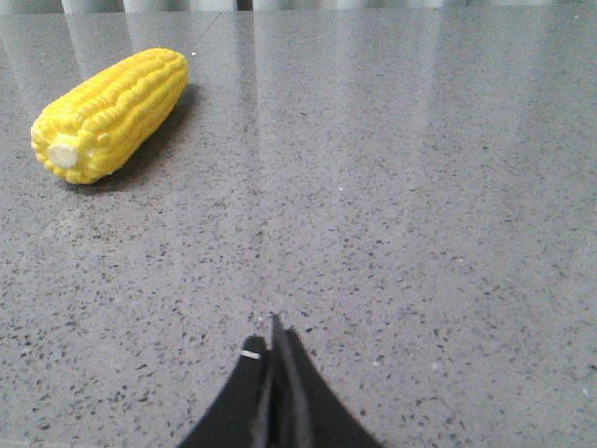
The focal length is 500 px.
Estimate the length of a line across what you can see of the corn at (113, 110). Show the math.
True size: about 5.0 cm
Opposite edges: (91, 77), (137, 147)
Size in the image = sqrt((137 - 91)^2 + (147 - 77)^2) = 84 px
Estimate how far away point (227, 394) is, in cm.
8.7
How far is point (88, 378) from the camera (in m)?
0.176
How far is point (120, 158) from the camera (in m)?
0.282
